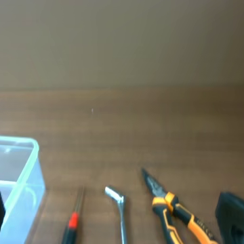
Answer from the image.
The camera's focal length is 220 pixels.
1. The black-and-red screwdriver seen at x=73, y=218 — how far ahead of the fingertips along the approach axis?
15 centimeters in the pointing direction.
2. Is the bent metal wrench seen at x=123, y=219 leftward or rightward of the gripper?
The bent metal wrench seen at x=123, y=219? right.
3. Looking at the gripper, is the black-and-red screwdriver seen at x=73, y=218 off to its left or its right?
Left, I think.
